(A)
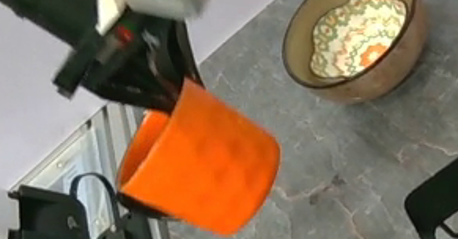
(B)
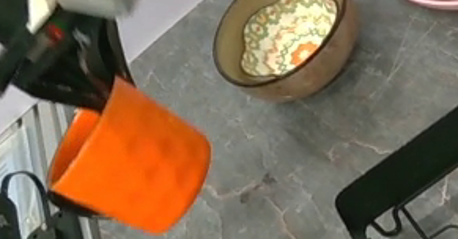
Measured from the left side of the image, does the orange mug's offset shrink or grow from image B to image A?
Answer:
grow
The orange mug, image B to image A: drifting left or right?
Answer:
right
